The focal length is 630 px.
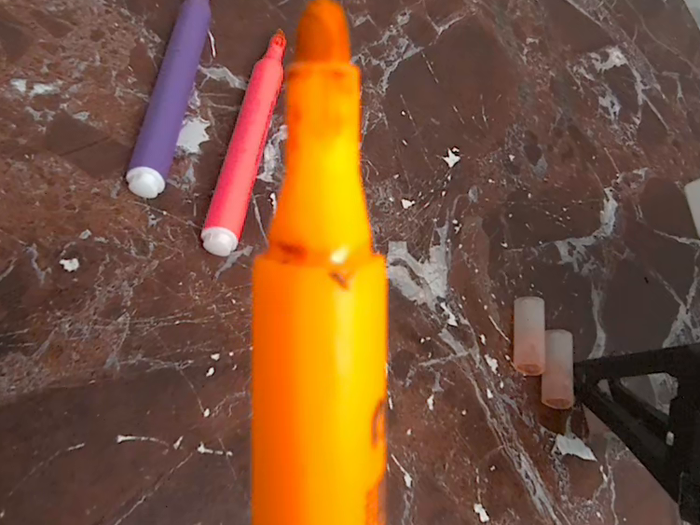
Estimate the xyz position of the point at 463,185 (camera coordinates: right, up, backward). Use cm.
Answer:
(6.4, 4.2, -36.1)

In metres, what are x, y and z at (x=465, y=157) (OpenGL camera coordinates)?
(0.067, 0.059, -0.371)

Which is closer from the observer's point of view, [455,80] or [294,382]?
[294,382]

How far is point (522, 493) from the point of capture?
309mm

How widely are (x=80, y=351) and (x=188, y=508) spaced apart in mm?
65

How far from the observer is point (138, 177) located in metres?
0.243

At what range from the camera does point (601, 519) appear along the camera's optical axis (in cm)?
33.1

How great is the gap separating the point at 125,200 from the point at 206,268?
42 mm

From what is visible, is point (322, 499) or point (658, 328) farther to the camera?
point (658, 328)

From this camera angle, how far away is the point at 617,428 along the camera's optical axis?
0.322 metres

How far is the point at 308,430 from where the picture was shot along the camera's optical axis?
2.51 inches

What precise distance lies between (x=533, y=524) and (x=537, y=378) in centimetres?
6.8

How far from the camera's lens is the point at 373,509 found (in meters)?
0.068

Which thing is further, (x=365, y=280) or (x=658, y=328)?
(x=658, y=328)

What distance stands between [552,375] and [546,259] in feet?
0.233

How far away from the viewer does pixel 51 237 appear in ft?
0.754

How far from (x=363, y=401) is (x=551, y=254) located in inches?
13.32

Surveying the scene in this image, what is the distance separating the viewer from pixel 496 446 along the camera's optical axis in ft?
1.021

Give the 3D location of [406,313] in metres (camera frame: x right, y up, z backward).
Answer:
(0.027, -0.022, -0.308)

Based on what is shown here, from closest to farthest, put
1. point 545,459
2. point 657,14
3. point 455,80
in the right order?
point 545,459, point 455,80, point 657,14

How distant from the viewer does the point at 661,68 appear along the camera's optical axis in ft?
1.786

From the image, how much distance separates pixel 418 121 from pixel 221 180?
0.139 meters

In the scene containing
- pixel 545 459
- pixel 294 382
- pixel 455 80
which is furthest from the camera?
pixel 455 80
